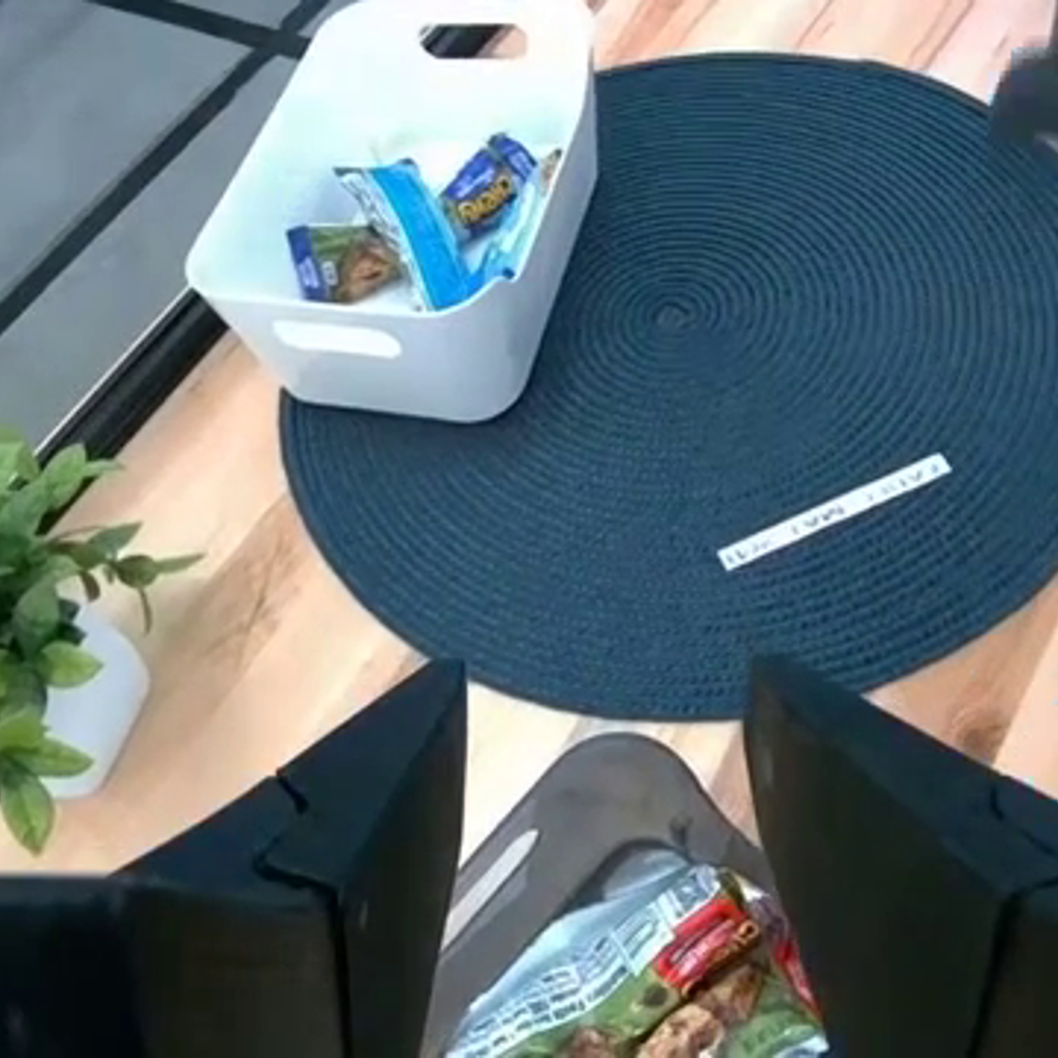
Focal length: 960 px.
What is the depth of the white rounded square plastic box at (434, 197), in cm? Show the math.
Physical span ≈ 15.3 cm
Edges: (260, 137), (571, 244)
Apparent span = sqrt((571 - 260)^2 + (244 - 137)^2) = 329 px
Distance from the camera = focal length * physical span / apparent span = 960 * 15.3 / 329 = 44.6 cm
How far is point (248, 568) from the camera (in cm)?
41.9
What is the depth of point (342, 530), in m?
0.42
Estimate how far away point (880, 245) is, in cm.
43.7
